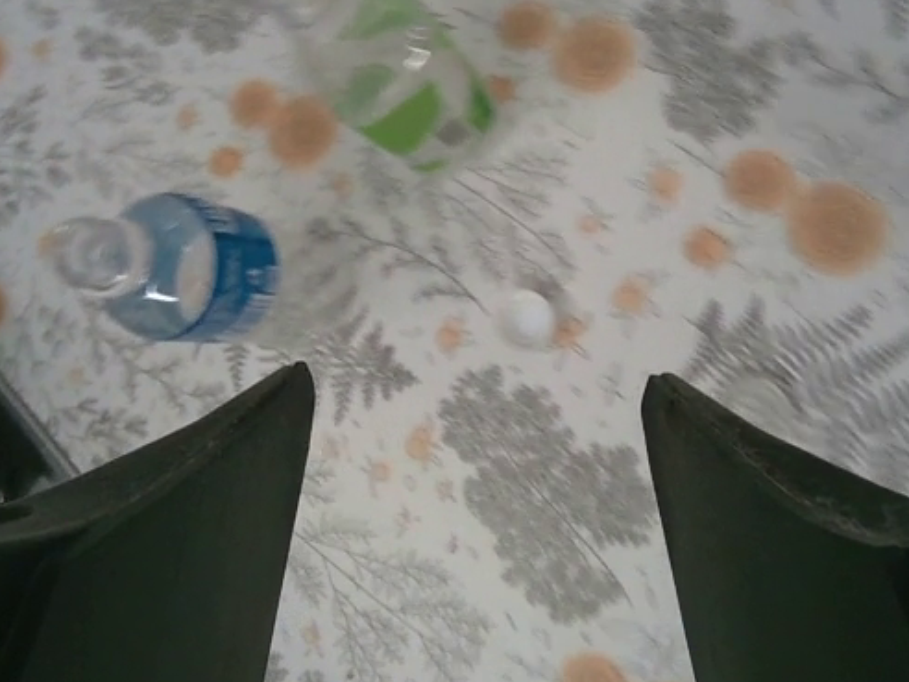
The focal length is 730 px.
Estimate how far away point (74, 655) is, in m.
0.064
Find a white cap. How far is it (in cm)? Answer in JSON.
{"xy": [529, 315], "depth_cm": 36.9}
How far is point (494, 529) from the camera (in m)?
0.362
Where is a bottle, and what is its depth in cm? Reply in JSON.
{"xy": [183, 268], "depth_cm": 29.0}
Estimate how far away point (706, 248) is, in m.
0.345
